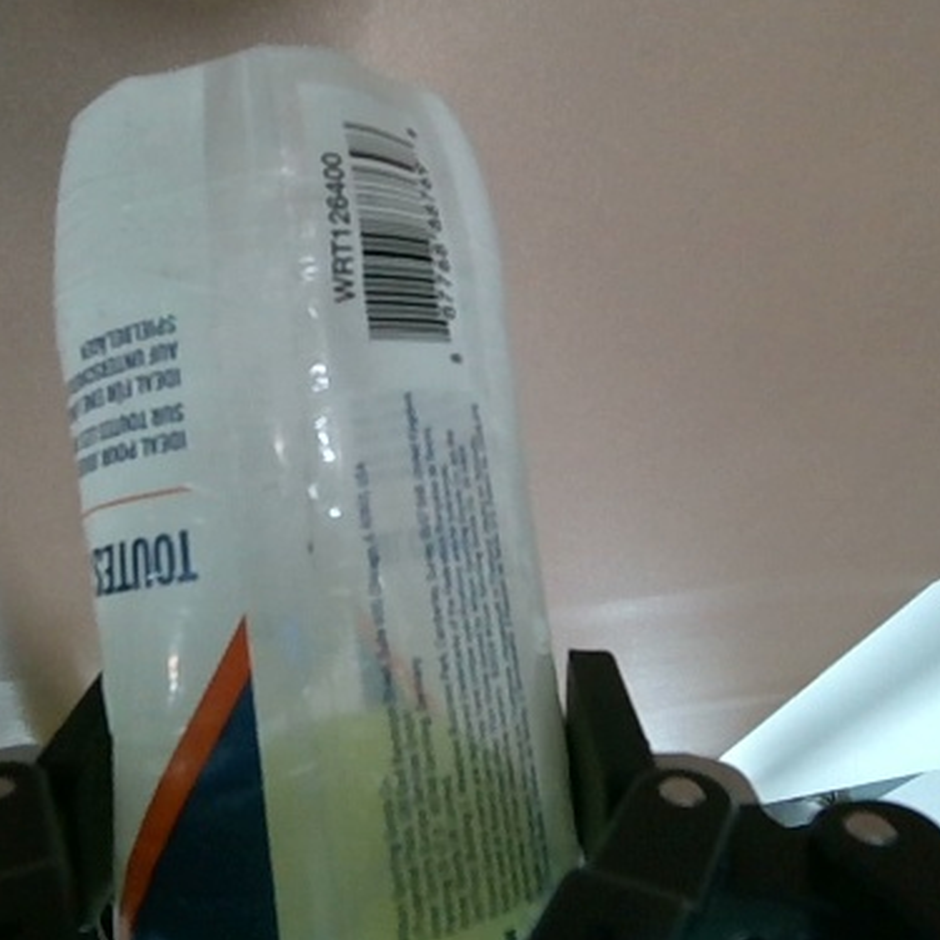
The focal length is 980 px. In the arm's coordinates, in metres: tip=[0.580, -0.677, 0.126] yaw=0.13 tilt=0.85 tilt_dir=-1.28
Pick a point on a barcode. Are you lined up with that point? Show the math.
Barcode: at (399, 221)
Spot straight below the gripper: (279, 191)
Error right in the image ≈ 0.017 m
Error up in the image ≈ 0.073 m, after correcting for the viewing angle (in raw pixels, the point is below the landing spot)
Image right, in the arm's axes = (cos(yaw), sin(yaw)) = (cos(0.13), sin(0.13)) = (0.992, 0.130)
Image up, in the arm's axes = (-sin(yaw), cos(yaw)) = (-0.130, 0.992)
Move = error right * image right + error up * image up = 0.017 * (0.992, 0.130) + 0.073 * (-0.130, 0.992) = (0.007, 0.075) m
New position = tip + move = (0.580, -0.677) + (0.007, 0.075) = (0.587, -0.602) m
Distance to move = sqrt(0.007^2 + 0.075^2) = 0.075 m
Lined up (within 0.02 m)? 0.075 >= 0.02, so no
